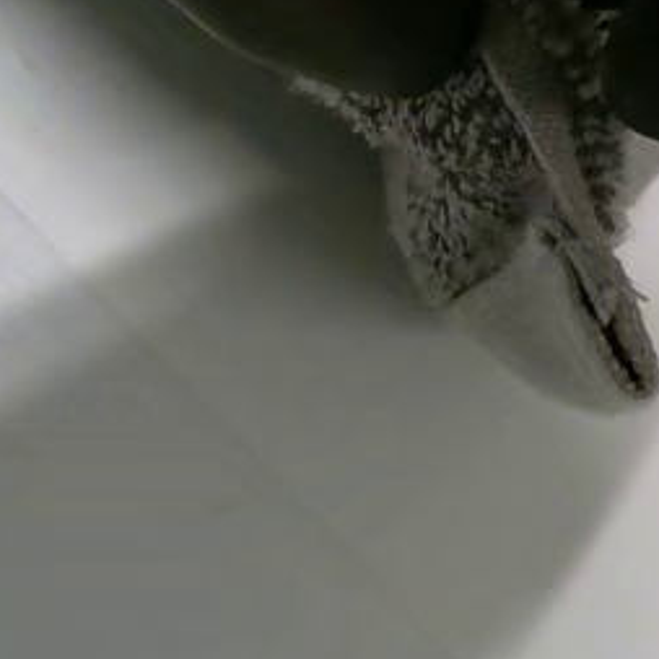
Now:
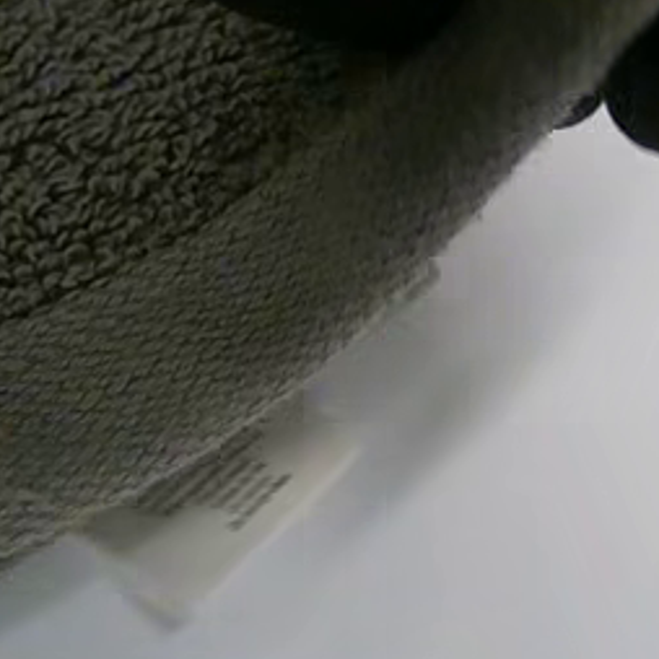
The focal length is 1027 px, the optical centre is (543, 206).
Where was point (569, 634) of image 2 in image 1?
out of view
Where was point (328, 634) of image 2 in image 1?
out of view
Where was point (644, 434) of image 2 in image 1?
out of view
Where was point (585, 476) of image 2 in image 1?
out of view
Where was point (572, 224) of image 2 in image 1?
out of view
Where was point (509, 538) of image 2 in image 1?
out of view
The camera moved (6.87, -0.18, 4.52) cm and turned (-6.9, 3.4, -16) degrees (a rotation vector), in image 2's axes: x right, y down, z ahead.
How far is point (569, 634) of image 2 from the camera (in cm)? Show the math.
Match in image 1: out of view, so can't triangulate
Estimated depth ≈ 21.9 cm
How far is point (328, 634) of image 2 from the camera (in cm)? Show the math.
Match in image 1: out of view, so can't triangulate
Estimated depth ≈ 17.9 cm
